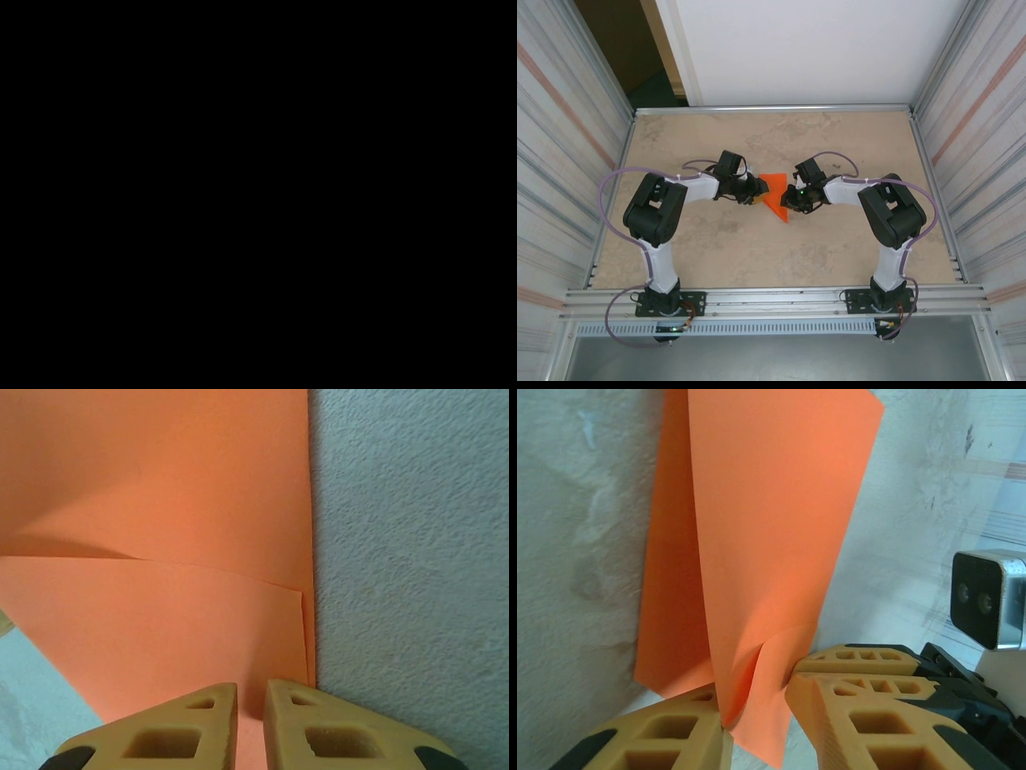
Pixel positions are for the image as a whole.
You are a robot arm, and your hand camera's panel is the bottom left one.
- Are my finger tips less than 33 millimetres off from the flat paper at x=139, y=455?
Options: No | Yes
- No
